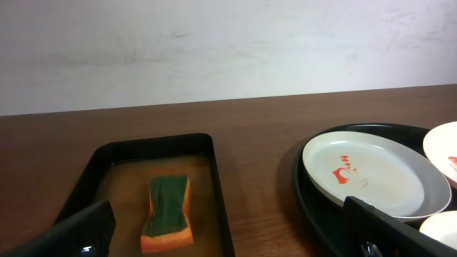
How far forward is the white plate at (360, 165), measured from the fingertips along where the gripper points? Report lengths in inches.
9.3 in from the fingertips.

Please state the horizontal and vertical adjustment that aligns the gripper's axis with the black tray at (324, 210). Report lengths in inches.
To center the black tray at (324, 210) on the tool axis, the gripper moves 4.8 in to the right and 5.9 in down.

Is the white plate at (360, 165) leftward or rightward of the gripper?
For the white plate at (360, 165), it's right.

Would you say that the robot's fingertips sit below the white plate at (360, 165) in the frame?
Yes.

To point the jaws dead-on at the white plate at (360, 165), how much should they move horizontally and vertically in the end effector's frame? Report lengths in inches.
Move the gripper 8.3 in to the right and 5.6 in down.

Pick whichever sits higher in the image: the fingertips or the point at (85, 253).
The fingertips are higher in the image.

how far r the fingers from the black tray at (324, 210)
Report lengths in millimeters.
About 243 mm.

